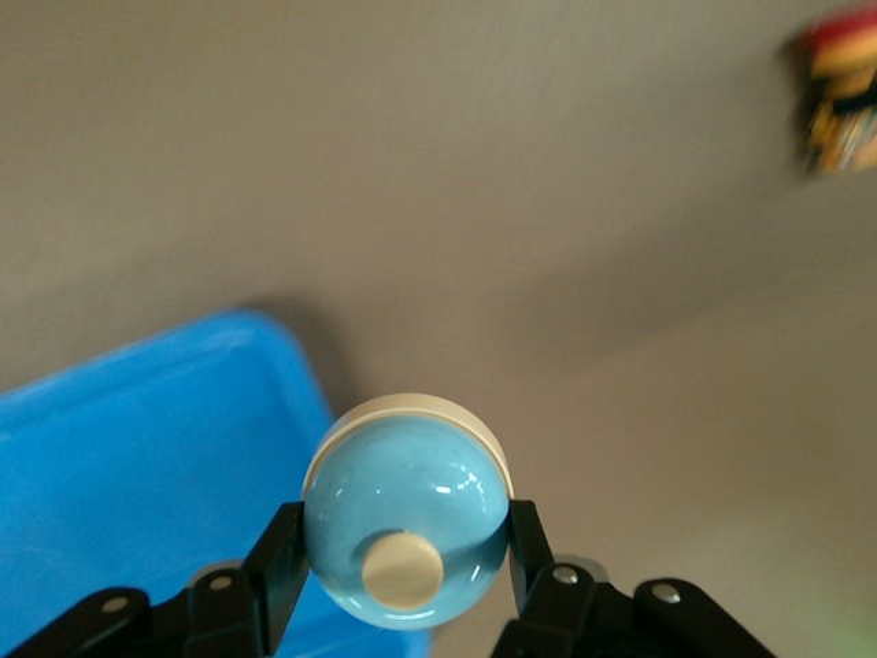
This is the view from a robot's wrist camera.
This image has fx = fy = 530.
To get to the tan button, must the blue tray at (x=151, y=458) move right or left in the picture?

right

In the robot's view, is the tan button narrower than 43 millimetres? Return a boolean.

true

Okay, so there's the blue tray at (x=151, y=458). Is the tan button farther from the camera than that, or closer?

closer

